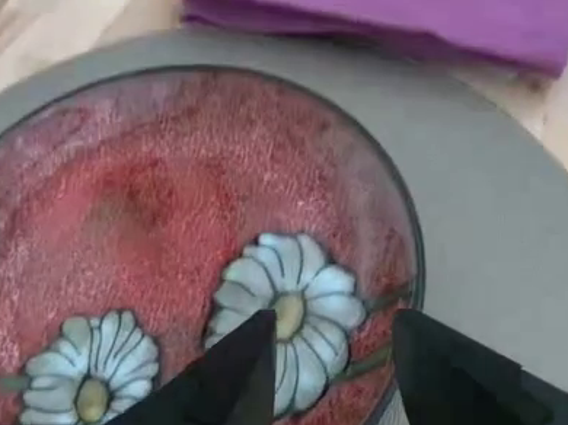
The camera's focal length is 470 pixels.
**Question:** Answer right or left: which side of the red plate located at <93, 220> is the gripper on in the image?
**Answer:** Right

**Question:** Should the gripper go down or up in the frame to narrow its gap to the purple cloth napkin located at <506, 21>?
**Answer:** Up

**Question:** Considering only the vertical axis of the image, is the red plate located at <93, 220> down or up from the purple cloth napkin located at <506, 21>?
**Answer:** Down

**Question:** Which horizontal direction in the frame leads the red plate located at <93, 220> to the purple cloth napkin located at <506, 21>?
**Answer:** Right

**Question:** Suppose the gripper extends 20 cm forward. Do the fingertips end up beyond the point level with the red plate located at <93, 220>? Yes or no?
**Answer:** Yes

**Question:** Would a 33 cm forward shift leave the gripper's fingertips beyond the purple cloth napkin located at <506, 21>? Yes or no?
**Answer:** Yes

